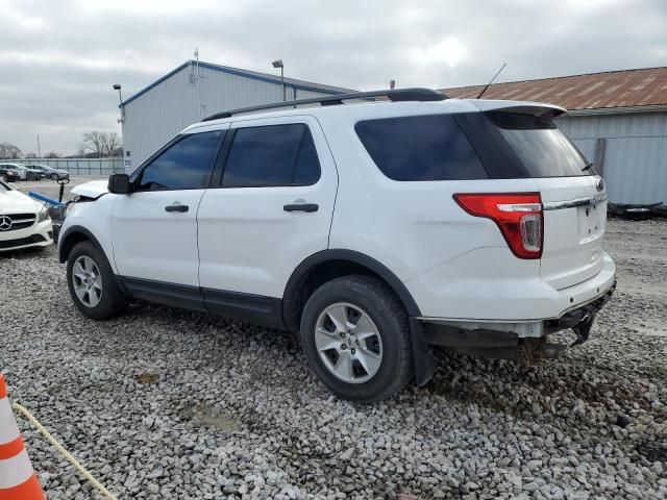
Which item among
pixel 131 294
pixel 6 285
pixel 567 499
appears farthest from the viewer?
pixel 6 285

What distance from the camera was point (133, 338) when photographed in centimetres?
460

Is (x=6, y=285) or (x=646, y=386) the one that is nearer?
(x=646, y=386)

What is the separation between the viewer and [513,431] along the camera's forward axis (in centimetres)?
301

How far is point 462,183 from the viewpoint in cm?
278

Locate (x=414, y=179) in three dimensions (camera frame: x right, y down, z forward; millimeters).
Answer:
(471, -410, 2959)

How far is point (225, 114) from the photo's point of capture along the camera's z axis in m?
4.29

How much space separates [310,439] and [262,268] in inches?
47.9

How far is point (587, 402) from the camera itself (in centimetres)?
334

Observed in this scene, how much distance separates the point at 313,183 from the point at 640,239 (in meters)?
9.08

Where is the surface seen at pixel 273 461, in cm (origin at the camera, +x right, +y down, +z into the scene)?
(-32, 115, 275)

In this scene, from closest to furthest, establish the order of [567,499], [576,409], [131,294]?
[567,499], [576,409], [131,294]

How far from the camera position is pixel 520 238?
2645 millimetres

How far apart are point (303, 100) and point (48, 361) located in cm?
288

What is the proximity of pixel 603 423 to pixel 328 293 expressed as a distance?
1.86 m

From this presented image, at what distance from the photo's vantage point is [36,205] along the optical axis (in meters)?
8.62

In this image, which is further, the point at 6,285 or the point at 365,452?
the point at 6,285

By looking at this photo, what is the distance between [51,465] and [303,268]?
179 cm

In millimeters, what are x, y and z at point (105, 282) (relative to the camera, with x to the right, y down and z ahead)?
(-2156, 311, 4809)

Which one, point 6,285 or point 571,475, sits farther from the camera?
point 6,285

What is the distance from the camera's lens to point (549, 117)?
339cm

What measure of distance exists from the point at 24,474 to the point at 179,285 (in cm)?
215

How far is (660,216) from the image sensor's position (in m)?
12.6
